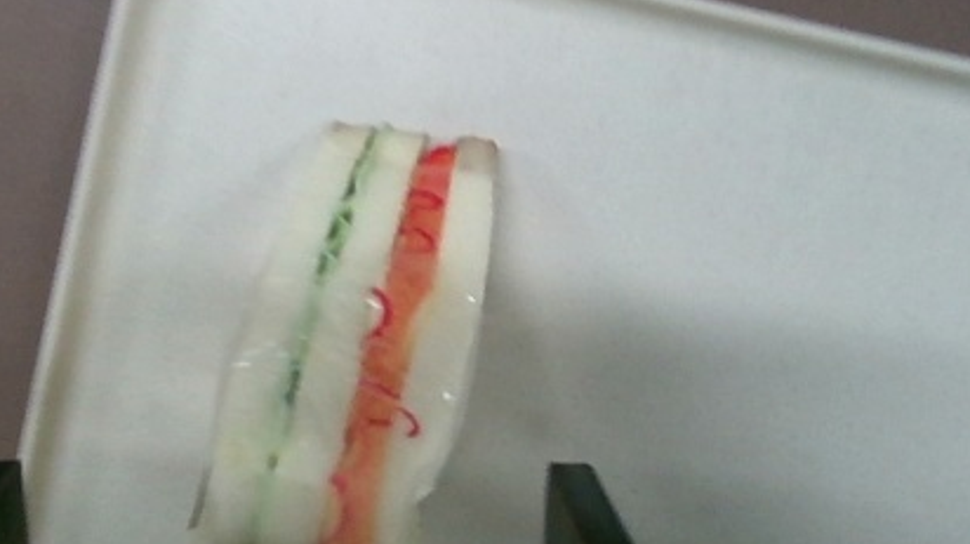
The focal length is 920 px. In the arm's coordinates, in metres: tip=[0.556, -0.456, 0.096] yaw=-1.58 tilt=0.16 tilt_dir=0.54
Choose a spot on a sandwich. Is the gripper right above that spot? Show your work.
Sandwich: pixel (344, 425)
Spot straight below the gripper: (305, 452)
Offset right in the picture ~ 0.008 m
Offset up in the picture ~ 0.003 m
Picture right, in the arm's axes = (cos(yaw), sin(yaw)) = (cos(-1.58), sin(-1.58)) = (-0.009, -1.000)
Picture up, in the arm's axes = (-sin(yaw), cos(yaw)) = (1.000, -0.009)
Move = offset right * picture right + offset up * picture up = 0.008 * (-0.009, -1.000) + 0.003 * (1.000, -0.009) = (0.003, -0.008) m
Target = tip + move = (0.556, -0.456) + (0.003, -0.008) = (0.559, -0.464) m
Length of the move = sqrt(0.003**2 + (-0.008)**2) = 0.009 m
Lined up (within 0.02 m)? 0.009 < 0.02, so yes
